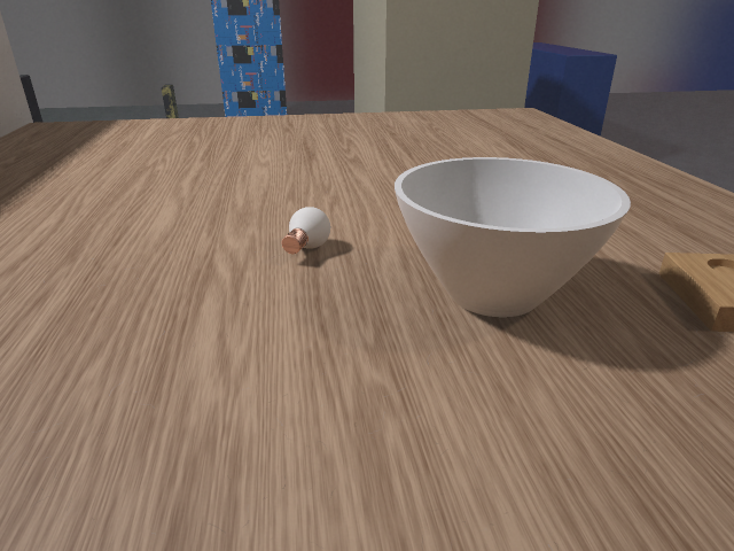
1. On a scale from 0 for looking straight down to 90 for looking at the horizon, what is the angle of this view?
62°
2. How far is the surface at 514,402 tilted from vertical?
90°
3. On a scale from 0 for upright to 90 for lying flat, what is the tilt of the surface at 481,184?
23°
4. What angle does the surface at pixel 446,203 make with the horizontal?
64°
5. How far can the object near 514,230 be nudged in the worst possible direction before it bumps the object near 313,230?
0.089m
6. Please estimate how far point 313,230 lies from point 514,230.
0.197m
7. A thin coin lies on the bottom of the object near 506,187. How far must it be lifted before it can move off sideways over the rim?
0.079m
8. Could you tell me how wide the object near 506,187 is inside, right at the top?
0.142m
